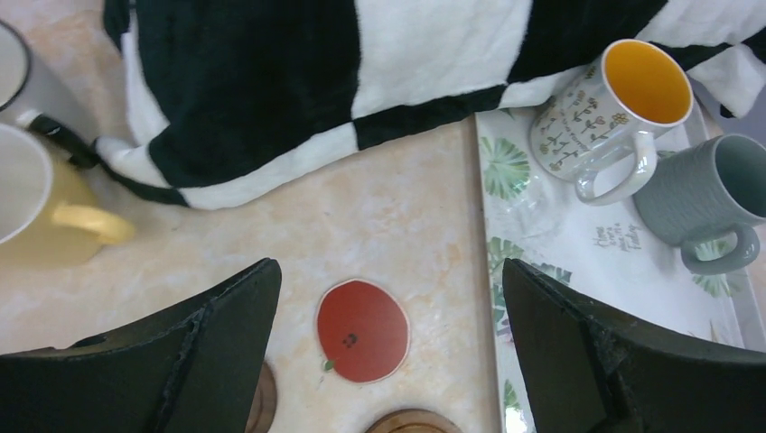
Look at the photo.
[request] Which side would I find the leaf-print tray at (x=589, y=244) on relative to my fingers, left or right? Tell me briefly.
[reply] Right, no doubt.
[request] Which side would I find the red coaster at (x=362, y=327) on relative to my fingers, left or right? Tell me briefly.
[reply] Left, no doubt.
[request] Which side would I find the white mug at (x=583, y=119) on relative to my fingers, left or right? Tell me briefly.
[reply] Right, no doubt.
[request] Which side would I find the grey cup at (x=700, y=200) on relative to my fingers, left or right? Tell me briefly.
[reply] Right, no doubt.
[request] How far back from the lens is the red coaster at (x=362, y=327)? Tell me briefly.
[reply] 0.338 meters or so.
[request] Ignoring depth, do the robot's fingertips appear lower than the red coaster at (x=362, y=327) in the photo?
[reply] No.
